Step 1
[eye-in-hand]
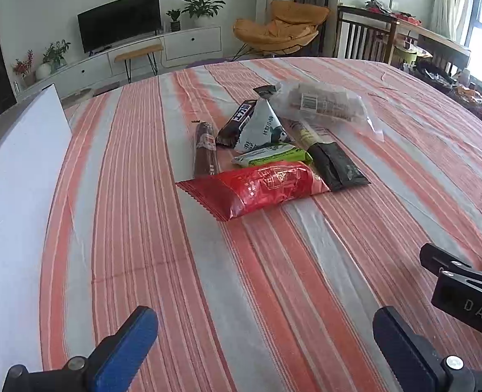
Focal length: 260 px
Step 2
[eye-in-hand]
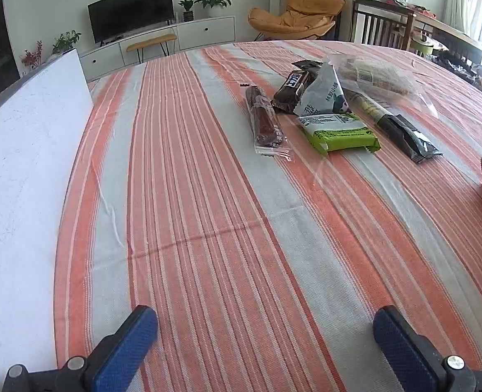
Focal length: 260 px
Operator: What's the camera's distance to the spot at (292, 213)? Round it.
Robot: 15 centimetres
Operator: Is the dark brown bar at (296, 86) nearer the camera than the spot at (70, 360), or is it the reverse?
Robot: the spot at (70, 360)
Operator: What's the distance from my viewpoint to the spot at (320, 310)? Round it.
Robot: 11 centimetres
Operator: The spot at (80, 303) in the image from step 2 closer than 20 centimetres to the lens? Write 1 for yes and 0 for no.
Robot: 1
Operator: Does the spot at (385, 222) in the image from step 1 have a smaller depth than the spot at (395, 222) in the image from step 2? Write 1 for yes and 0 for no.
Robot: 0
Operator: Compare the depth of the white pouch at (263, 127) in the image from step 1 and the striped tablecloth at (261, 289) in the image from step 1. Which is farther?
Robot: the white pouch
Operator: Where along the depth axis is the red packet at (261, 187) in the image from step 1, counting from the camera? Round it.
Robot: 16 centimetres
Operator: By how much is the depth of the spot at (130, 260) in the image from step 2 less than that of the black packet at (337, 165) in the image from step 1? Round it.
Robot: 10 centimetres
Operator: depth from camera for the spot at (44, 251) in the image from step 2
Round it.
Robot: 13 centimetres
